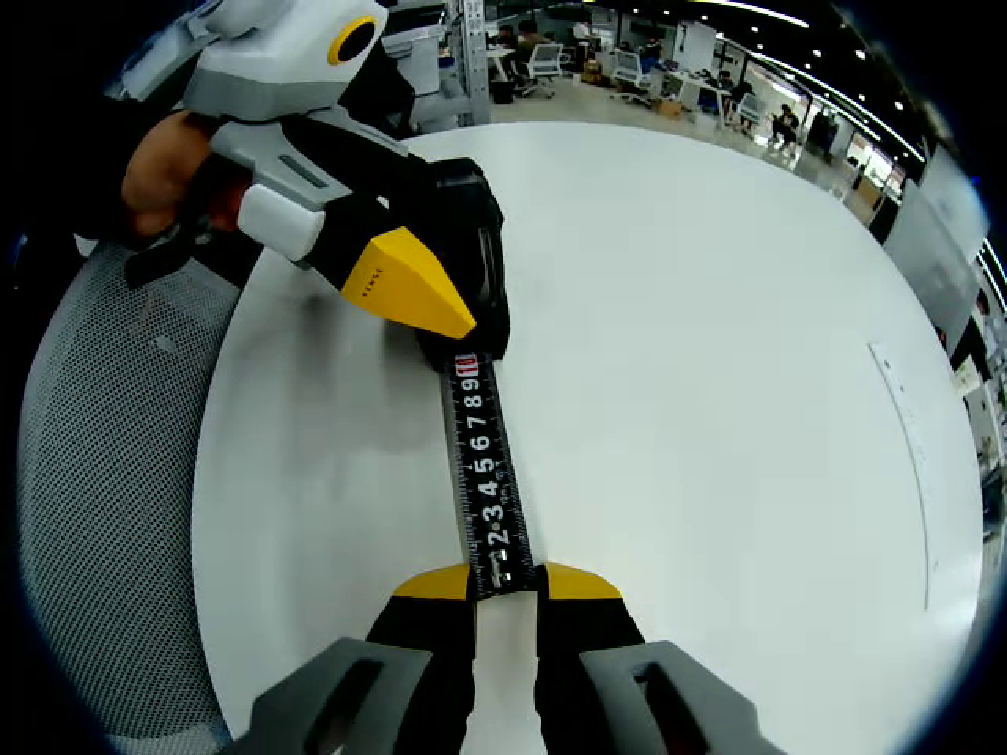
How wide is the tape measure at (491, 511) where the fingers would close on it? ~2.3 cm
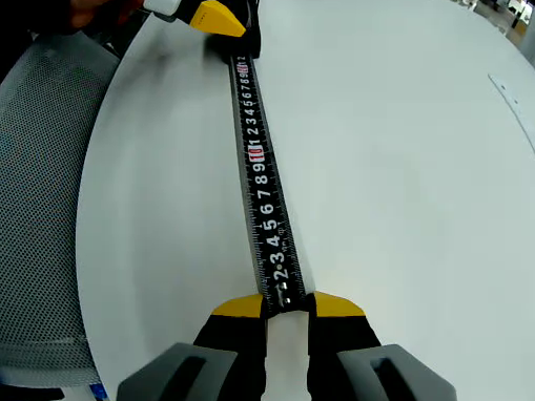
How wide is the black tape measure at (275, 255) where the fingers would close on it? ~2.2 cm
